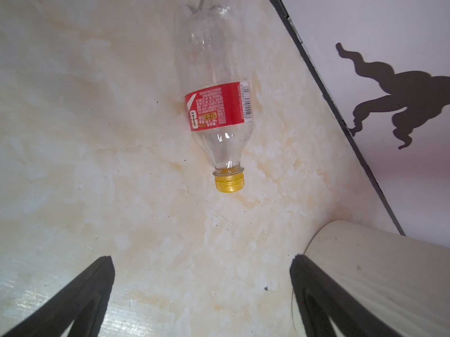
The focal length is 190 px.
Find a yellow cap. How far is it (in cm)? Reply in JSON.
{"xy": [230, 183], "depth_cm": 18.3}
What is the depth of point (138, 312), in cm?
19.4
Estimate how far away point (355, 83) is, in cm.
31.4
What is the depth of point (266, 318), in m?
0.288
